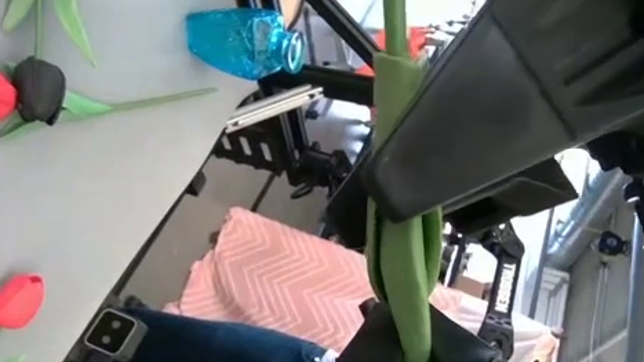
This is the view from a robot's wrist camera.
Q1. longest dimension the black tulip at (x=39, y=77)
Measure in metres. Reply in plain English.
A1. around 0.043 meters

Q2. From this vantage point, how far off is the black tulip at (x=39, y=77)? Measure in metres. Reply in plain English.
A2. The camera is 0.321 meters from the black tulip at (x=39, y=77).

